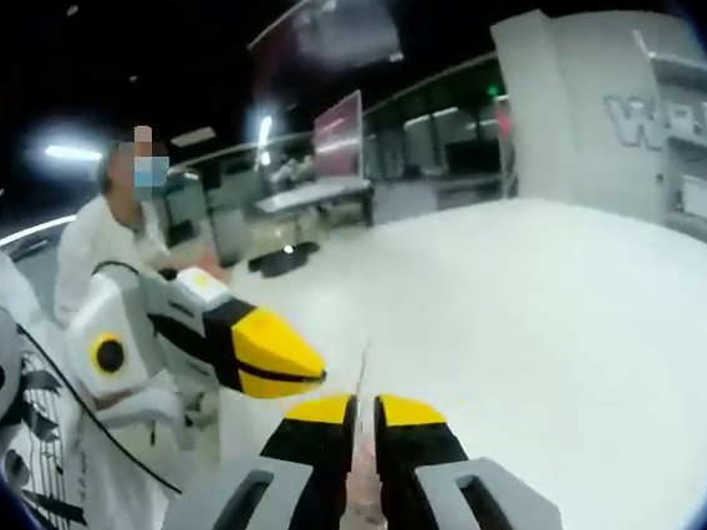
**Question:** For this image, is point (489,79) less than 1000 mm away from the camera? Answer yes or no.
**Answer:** no

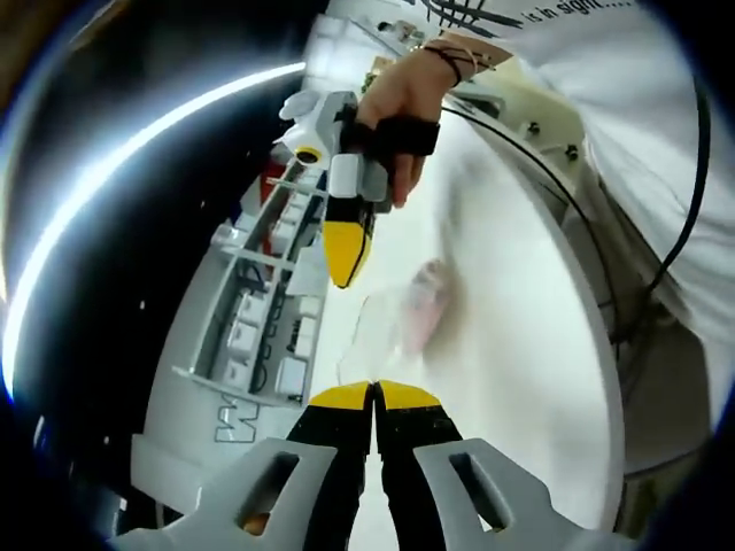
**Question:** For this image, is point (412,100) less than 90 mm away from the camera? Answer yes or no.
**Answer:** no

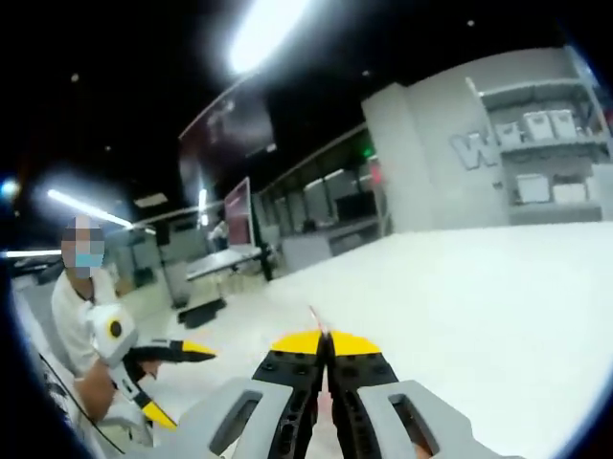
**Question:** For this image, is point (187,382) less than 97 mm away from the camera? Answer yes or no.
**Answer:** no

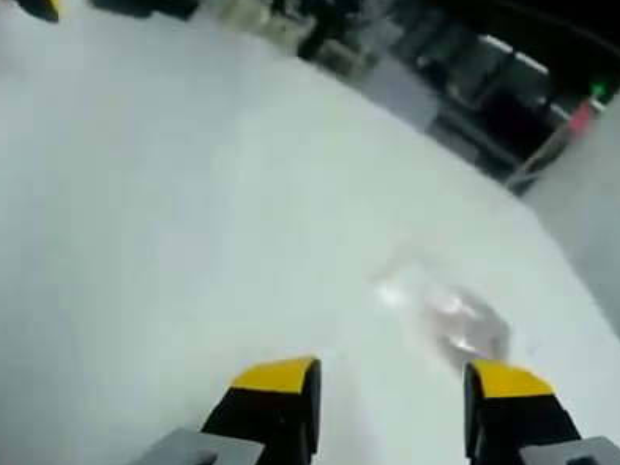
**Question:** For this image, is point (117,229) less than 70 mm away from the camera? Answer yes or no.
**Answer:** no

